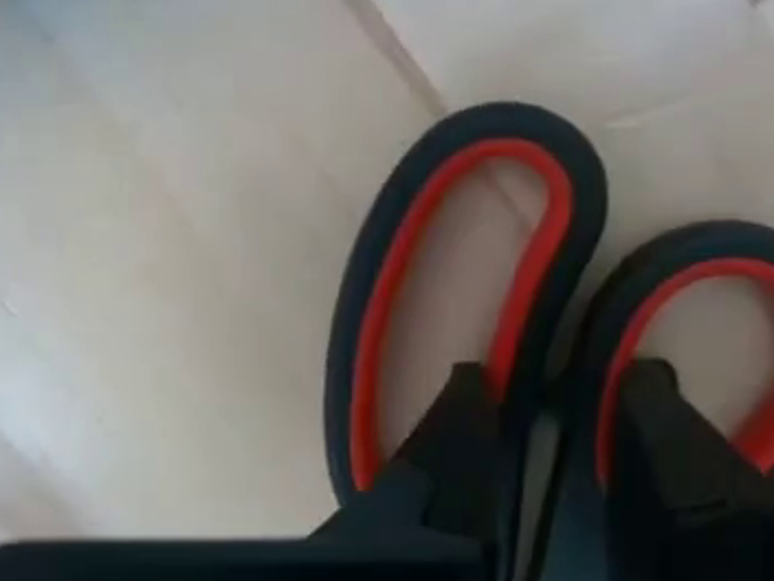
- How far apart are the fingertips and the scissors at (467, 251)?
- 2.7 centimetres.
